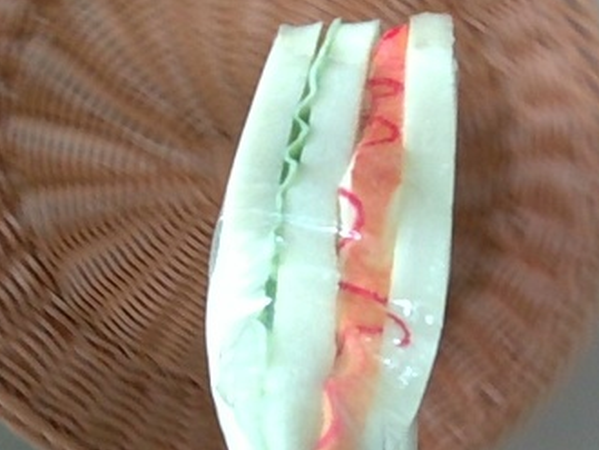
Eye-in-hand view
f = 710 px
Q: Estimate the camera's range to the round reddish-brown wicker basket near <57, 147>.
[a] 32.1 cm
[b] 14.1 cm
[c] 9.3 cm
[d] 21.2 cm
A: a
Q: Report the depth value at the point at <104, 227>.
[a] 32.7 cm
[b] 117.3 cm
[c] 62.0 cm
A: a
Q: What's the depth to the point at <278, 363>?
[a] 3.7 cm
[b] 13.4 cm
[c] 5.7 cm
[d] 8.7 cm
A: b
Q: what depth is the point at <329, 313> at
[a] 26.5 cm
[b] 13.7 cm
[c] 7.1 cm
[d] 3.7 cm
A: b
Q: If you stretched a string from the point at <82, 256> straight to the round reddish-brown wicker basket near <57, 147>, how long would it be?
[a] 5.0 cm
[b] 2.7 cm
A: a
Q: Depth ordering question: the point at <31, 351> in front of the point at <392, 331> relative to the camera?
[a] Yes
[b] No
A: b
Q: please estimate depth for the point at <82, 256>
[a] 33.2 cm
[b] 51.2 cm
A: a
